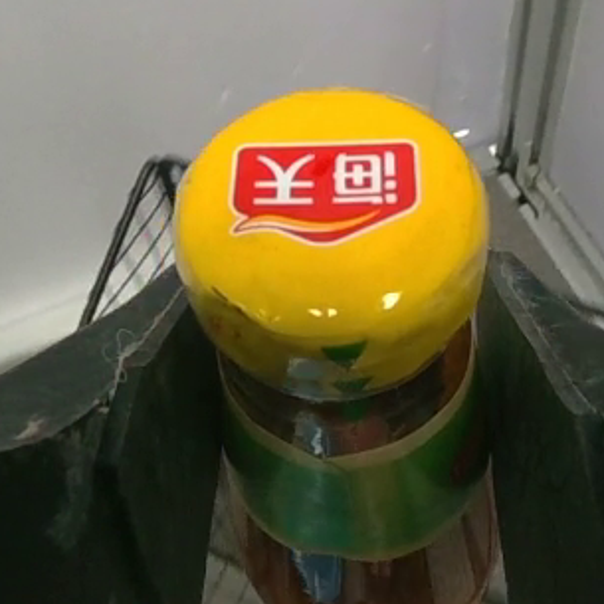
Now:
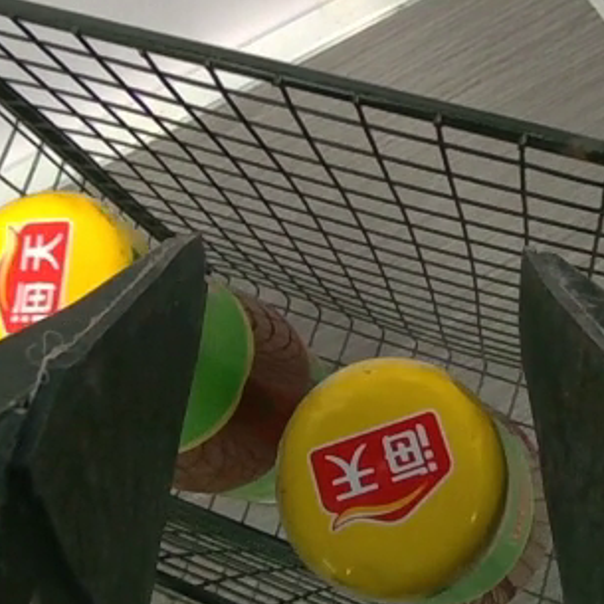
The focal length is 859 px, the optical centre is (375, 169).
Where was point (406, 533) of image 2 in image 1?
moved
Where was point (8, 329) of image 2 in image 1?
moved
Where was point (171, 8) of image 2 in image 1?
hidden
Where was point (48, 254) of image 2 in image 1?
moved
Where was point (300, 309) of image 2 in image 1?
hidden
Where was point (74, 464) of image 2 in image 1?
on the gripper
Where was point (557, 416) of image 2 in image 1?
on the gripper
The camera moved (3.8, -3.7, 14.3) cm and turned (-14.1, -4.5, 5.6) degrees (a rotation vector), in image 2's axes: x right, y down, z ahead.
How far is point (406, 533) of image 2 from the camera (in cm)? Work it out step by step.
Match in image 1: it moved, so can't triangulate
Depth ~ 11.5 cm
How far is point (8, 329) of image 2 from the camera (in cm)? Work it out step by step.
Match in image 1: it moved, so can't triangulate
Depth ~ 13.4 cm
